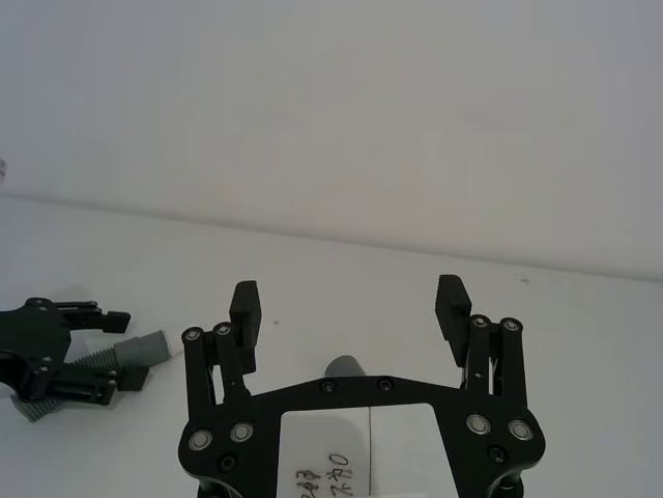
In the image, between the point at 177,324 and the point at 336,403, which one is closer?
the point at 336,403

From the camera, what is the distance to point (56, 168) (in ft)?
1.65

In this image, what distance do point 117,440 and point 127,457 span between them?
16mm

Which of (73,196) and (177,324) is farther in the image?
(73,196)

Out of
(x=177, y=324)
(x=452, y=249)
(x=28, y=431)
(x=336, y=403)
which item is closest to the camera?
(x=336, y=403)

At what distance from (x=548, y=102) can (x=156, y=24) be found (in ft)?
1.22

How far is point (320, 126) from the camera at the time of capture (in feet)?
1.35

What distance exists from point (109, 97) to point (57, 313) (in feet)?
0.87

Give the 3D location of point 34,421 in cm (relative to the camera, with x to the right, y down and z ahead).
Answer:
(-20.3, 11.7, 27.4)

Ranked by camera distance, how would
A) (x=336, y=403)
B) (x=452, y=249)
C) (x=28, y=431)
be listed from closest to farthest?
(x=336, y=403) → (x=28, y=431) → (x=452, y=249)

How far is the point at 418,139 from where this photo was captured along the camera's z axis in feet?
1.32

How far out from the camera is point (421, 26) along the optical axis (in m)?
0.35

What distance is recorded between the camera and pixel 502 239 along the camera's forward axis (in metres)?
0.45

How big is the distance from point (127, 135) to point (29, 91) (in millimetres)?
116

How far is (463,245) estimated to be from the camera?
460 millimetres

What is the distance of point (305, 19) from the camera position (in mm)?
361

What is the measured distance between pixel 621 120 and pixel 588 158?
3.9 centimetres

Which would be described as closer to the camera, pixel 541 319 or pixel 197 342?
pixel 197 342

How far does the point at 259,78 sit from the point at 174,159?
0.14m

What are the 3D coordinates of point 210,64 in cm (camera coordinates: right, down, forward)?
(-12.1, -18.1, 39.9)

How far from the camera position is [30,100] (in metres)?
0.45

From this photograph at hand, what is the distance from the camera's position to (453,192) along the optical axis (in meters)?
0.43

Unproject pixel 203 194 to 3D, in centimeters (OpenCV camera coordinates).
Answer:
(-15.5, -6.5, 48.5)
